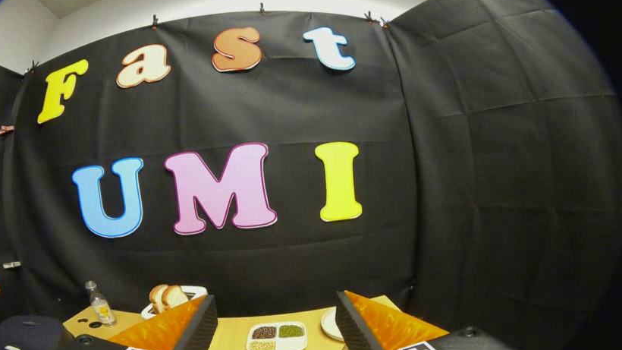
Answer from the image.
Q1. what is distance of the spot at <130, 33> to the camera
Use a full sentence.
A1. The spot at <130, 33> appears at a camera distance of 0.68 meters.

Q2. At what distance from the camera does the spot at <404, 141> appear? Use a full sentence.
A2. Looking through the camera, the spot at <404, 141> is about 1.04 meters away.

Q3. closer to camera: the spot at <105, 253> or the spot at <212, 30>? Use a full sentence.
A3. Weighing the spot at <105, 253> against the spot at <212, 30> for camera distance, the nearer is the spot at <105, 253>.

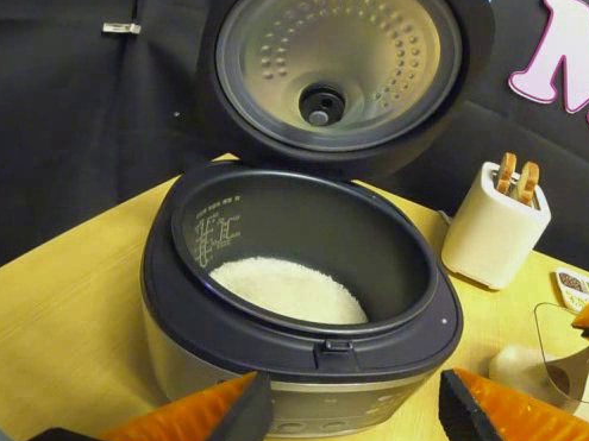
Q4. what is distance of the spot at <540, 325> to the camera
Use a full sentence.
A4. The spot at <540, 325> appears at a camera distance of 0.48 meters.

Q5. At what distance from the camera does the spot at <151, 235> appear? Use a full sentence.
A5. Looking through the camera, the spot at <151, 235> is about 0.24 meters away.

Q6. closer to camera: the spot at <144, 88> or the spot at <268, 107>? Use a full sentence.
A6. Weighing the spot at <144, 88> against the spot at <268, 107> for camera distance, the nearer is the spot at <268, 107>.

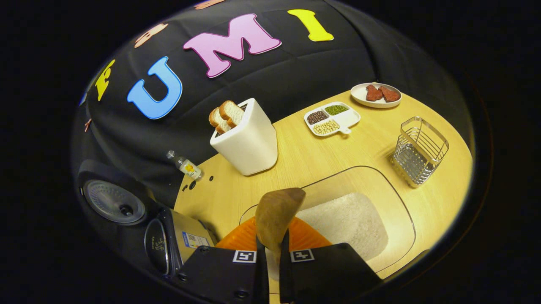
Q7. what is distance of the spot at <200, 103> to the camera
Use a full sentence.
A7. The spot at <200, 103> appears at a camera distance of 0.48 meters.

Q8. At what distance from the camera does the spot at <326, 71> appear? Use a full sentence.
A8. Looking through the camera, the spot at <326, 71> is about 0.50 meters away.

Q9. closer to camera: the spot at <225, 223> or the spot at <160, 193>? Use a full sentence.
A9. Weighing the spot at <225, 223> against the spot at <160, 193> for camera distance, the nearer is the spot at <225, 223>.

